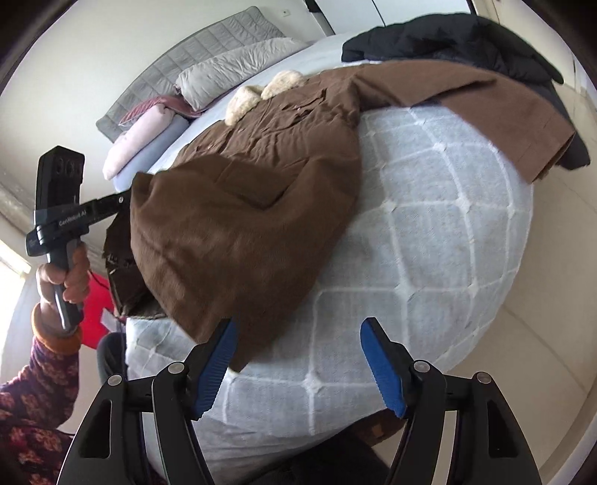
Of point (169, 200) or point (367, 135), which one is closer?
point (169, 200)

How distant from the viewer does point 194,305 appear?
0.13m

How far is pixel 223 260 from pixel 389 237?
12.7 centimetres

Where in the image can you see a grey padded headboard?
(192, 60)

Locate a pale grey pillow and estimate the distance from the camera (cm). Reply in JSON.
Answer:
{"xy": [238, 71], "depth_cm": 99.5}

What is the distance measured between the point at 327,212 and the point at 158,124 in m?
1.26

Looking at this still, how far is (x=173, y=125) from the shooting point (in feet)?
3.32

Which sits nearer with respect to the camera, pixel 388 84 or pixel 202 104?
pixel 388 84

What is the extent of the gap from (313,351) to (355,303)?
0.04m

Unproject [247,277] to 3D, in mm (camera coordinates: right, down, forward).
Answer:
(-33, 12, 146)

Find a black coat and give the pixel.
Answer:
(466, 44)

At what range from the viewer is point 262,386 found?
152mm

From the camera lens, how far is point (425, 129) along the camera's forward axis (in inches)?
8.27

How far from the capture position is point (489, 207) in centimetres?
14.7

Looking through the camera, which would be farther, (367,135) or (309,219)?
(367,135)

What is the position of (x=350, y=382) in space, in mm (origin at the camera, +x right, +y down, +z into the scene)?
(35, 83, 136)

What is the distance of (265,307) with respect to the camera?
15.2 centimetres

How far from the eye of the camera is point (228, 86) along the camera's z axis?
3.407 ft

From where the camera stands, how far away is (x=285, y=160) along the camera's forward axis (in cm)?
27.0

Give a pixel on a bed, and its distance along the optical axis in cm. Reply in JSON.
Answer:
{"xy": [447, 231], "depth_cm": 15.7}

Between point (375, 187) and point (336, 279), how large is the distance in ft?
0.33
